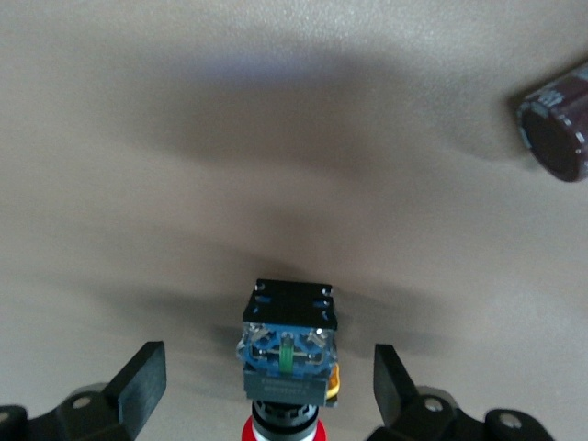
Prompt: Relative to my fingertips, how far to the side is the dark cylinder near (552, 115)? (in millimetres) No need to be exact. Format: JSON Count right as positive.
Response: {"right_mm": 82}

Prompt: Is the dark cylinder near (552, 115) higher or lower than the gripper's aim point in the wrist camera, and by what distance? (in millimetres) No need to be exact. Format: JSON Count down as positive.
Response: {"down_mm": -97}

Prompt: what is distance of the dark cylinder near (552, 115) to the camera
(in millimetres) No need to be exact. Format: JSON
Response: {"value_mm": 98}

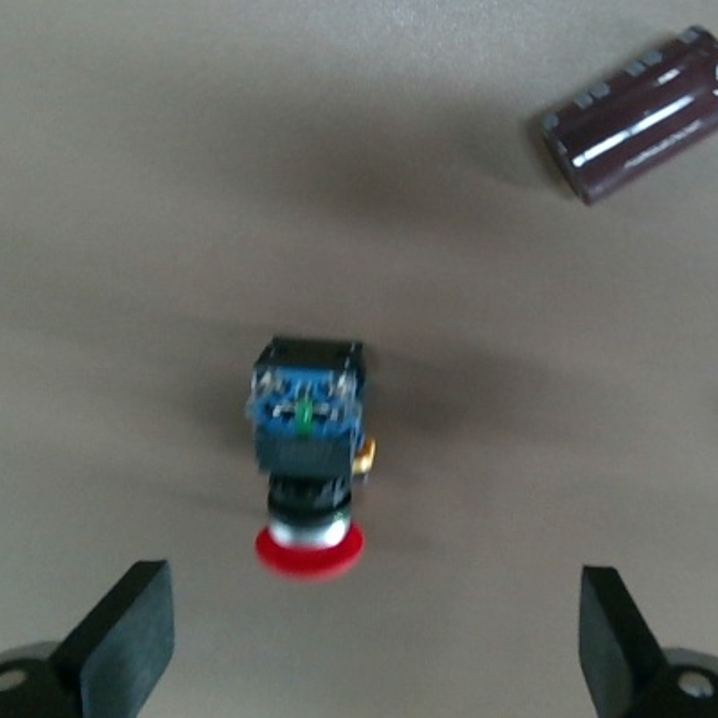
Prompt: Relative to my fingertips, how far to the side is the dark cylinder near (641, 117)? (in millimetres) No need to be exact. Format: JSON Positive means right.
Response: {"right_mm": 71}

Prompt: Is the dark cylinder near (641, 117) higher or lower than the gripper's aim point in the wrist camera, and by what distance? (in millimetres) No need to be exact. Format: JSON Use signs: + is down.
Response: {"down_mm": -114}

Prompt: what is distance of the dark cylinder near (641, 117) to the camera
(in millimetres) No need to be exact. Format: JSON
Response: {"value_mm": 193}

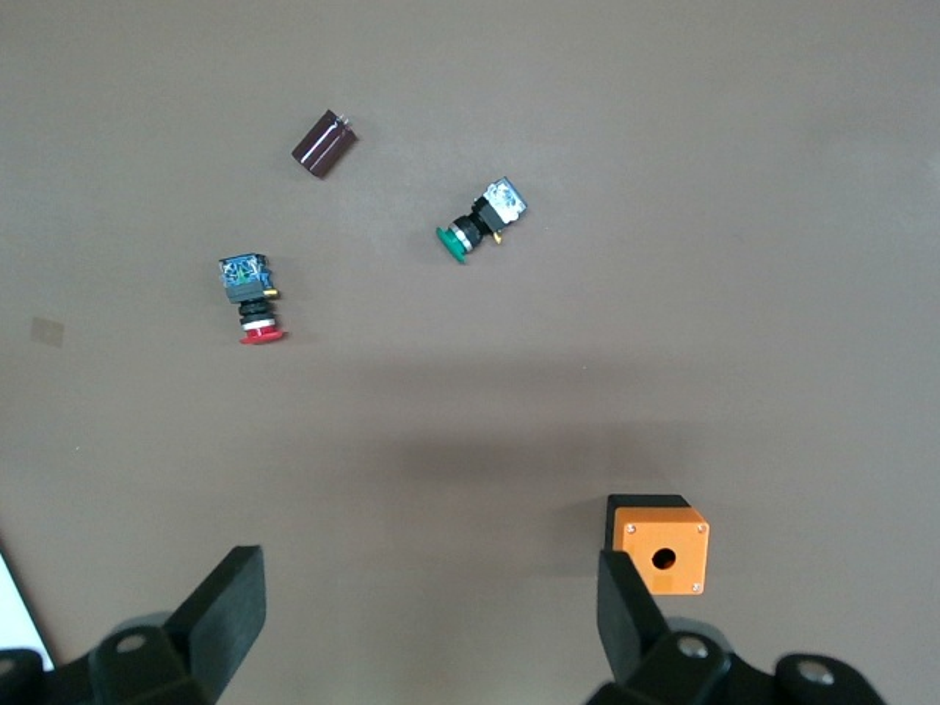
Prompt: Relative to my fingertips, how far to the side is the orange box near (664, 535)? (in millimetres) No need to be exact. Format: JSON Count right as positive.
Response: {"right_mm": 185}

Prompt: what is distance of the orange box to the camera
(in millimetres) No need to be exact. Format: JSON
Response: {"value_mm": 507}

